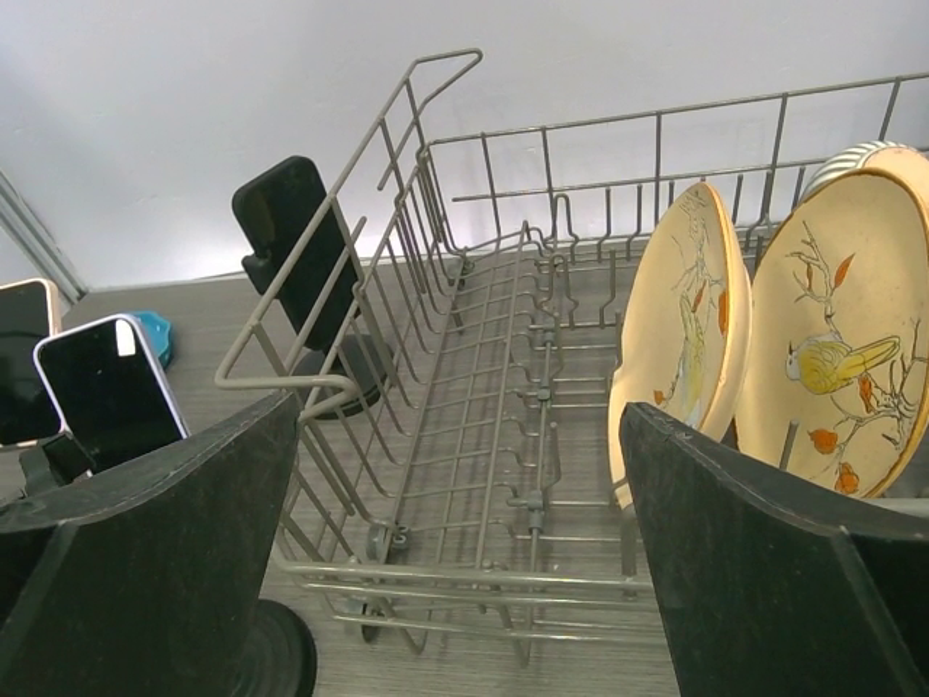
Lining my fingers up with the phone at (102,373) takes a sideways move of 263 mm to the left.
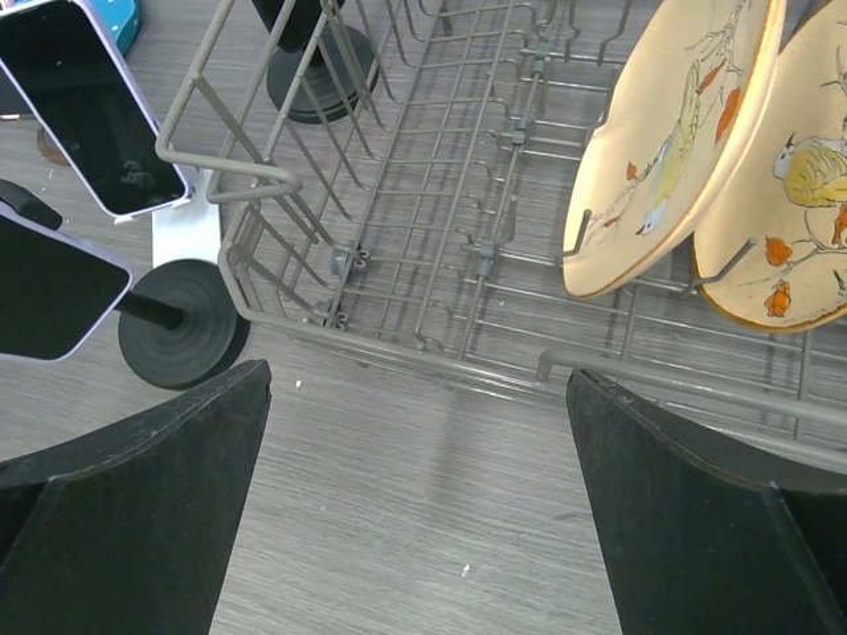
Lining my fingers up with the phone at (60,58) takes a sideways move of 249 mm to the left.
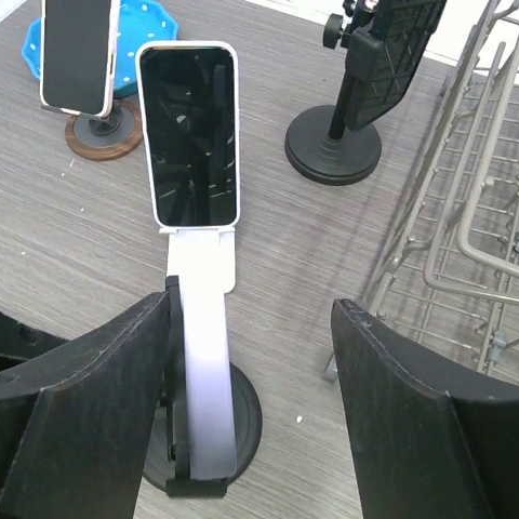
Lining my fingers up with the phone at (78,27) takes a sideways move of 170 mm to the left.
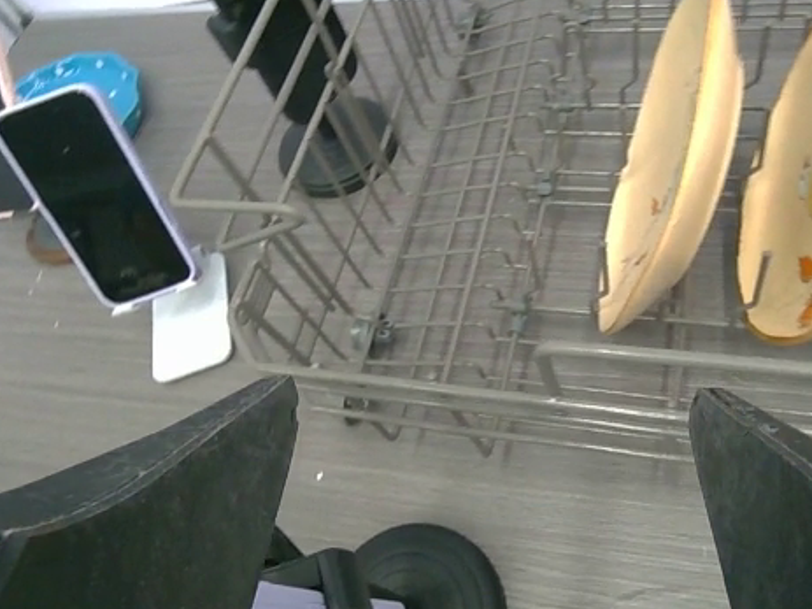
Lining my fingers up with the dish rack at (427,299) takes a sideways move of 56 mm to the left.
